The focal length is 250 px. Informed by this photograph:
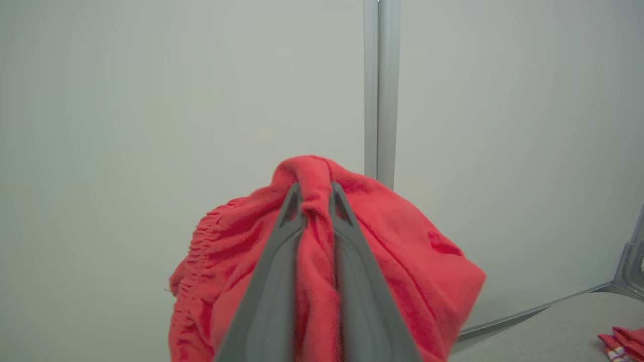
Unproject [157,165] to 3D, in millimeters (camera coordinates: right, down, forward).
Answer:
(-269, -14, 401)

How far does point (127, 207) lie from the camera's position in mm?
405

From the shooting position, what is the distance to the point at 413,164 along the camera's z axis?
51.9 centimetres

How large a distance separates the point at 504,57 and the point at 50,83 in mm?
803

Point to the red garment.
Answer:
(392, 261)

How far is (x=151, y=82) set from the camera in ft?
1.22

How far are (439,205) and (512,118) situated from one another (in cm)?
25.6

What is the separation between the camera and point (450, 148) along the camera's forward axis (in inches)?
20.75

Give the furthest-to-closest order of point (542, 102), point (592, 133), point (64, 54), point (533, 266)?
1. point (533, 266)
2. point (592, 133)
3. point (542, 102)
4. point (64, 54)

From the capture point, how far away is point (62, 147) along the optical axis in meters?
0.36

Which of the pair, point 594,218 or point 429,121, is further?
point 594,218

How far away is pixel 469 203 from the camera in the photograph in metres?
0.58

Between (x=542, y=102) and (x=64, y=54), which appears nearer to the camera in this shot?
(x=64, y=54)

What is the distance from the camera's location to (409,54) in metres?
0.45

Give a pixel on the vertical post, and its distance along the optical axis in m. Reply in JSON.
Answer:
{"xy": [382, 85], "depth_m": 0.463}

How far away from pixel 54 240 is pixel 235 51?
0.43 meters

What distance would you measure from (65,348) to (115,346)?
0.300 feet

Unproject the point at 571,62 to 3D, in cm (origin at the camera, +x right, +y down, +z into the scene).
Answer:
(58.1, -26.1, 54.0)

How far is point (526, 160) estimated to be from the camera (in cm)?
58.6
